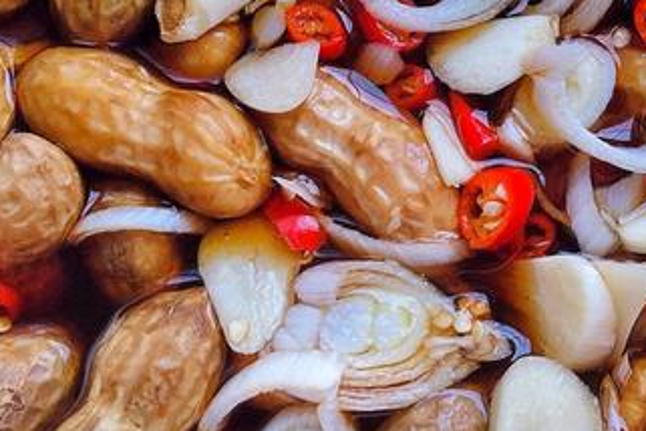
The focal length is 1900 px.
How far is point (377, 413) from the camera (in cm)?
27.0
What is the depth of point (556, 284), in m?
0.27
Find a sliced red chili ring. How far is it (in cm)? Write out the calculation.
Pixel: (496, 208)
Endpoints: (473, 248), (518, 168)
Size in the image = √((518 - 473)² + (248 - 168)²) = 92 px
Physical size ≈ 1.3 cm
Depth = focal length × physical size / size in the image = 1900 × 1.3 / 92 = 26.8 cm
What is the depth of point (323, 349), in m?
0.27
